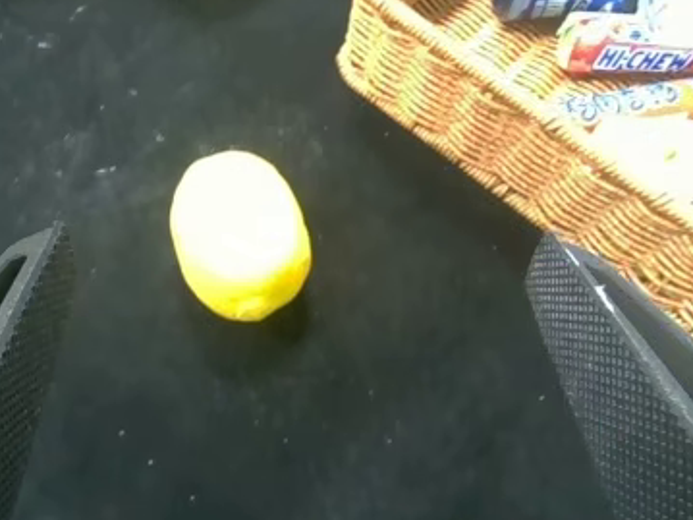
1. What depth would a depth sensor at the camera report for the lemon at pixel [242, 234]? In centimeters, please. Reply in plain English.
Along the camera's viewing axis, the lemon at pixel [242, 234] is 26.8 cm out.
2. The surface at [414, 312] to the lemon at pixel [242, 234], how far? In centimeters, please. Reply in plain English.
The direct distance between the surface at [414, 312] and the lemon at pixel [242, 234] works out to 10.0 cm.
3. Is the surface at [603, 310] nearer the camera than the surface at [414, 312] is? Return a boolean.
True
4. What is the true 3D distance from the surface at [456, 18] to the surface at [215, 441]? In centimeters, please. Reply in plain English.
A string stretched from the surface at [456, 18] to the surface at [215, 441] would measure 29.5 cm.
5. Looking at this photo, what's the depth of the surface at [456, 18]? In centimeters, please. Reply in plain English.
Looking through the camera, the surface at [456, 18] is about 40.8 cm away.
